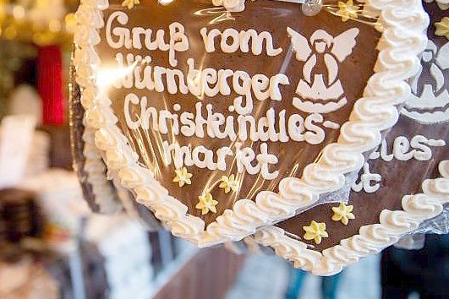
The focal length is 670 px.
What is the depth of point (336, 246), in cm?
41.0
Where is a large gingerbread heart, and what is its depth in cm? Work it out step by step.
Pixel: (241, 80)
Opposite edges: (86, 113), (424, 42)
Size in the image = √((424 - 86)² + (113 - 42)²) = 345 px
Real size ≈ 21.4 cm
Distance from the camera = focal length × real size / size in the image = 670 × 21.4 / 345 = 41.6 cm
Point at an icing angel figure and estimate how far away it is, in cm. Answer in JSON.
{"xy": [432, 85], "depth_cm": 39.6}
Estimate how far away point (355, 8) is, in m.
0.388
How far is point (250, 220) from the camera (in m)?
0.416
